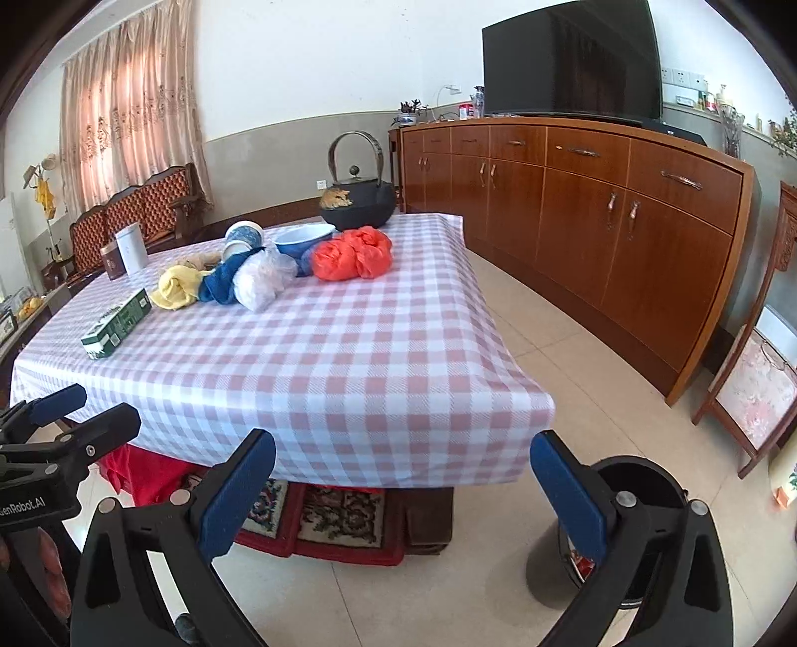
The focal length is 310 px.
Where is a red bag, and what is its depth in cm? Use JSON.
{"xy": [361, 252], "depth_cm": 33.7}
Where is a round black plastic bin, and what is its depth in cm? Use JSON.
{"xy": [546, 549], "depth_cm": 34.8}
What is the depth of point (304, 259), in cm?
36.4
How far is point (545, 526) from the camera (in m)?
0.493
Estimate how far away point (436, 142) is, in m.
1.619
